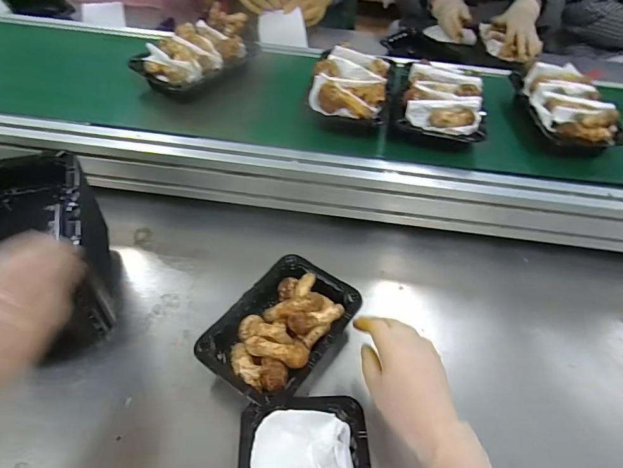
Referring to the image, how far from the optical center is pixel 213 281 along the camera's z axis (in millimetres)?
592

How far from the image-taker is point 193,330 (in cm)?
53.8

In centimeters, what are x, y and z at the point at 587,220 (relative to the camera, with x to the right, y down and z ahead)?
(40.5, -2.0, 61.6)

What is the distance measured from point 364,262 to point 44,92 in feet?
4.315

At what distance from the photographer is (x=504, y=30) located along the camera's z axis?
3.495 ft

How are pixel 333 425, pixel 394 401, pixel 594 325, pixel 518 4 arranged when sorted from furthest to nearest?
pixel 518 4, pixel 594 325, pixel 333 425, pixel 394 401

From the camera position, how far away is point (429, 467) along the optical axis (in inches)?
13.25

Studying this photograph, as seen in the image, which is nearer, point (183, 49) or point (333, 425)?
point (333, 425)

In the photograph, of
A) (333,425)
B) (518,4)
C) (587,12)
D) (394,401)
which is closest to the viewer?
(394,401)

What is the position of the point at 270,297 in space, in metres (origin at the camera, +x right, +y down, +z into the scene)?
(-0.055, 0.084, 0.557)

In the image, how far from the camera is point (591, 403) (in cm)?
58.3

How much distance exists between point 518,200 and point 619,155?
0.169 m

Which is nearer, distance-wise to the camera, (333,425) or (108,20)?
(333,425)

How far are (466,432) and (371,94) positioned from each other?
0.443 meters

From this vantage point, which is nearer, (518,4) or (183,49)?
(183,49)

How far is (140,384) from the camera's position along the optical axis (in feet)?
1.613

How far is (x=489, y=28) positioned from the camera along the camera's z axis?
1099 mm

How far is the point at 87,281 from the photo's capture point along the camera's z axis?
474 mm

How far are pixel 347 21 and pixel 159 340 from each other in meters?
1.288

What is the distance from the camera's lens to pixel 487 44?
3.402 feet

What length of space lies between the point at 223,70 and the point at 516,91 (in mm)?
485

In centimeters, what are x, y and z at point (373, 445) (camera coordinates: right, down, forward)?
(7.0, 23.6, 46.8)

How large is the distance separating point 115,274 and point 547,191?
2.048 feet
